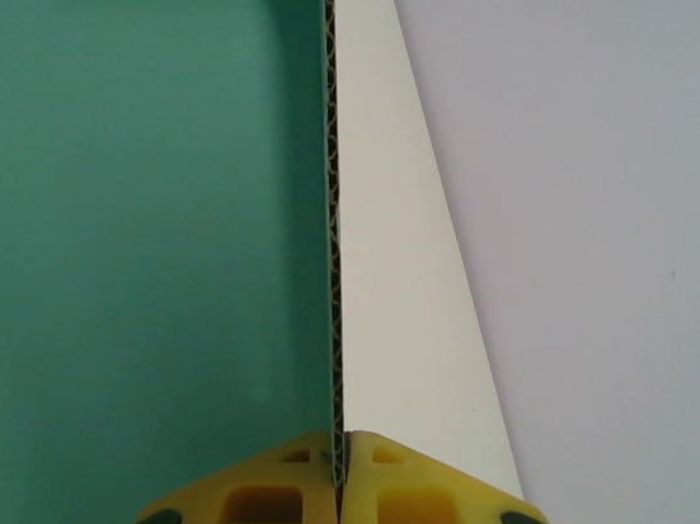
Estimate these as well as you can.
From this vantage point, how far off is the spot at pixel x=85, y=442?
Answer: Its depth is about 11.6 cm.
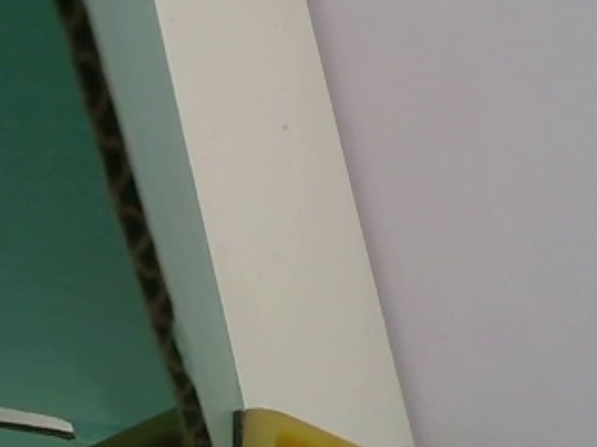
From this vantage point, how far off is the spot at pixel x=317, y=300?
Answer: Its depth is about 46.7 cm.
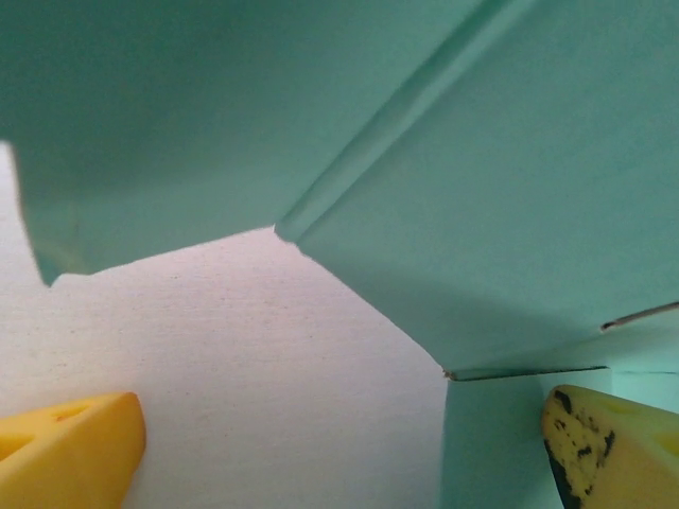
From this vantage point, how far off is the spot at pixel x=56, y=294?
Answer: Its depth is about 9.1 cm.
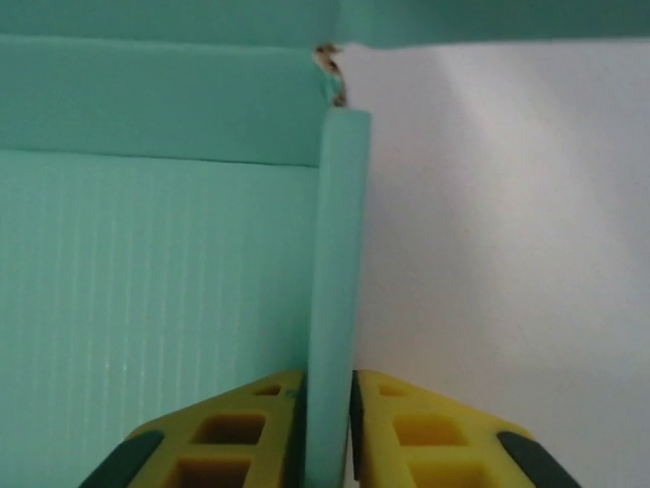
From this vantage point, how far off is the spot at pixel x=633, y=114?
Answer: Its depth is about 10.3 cm.
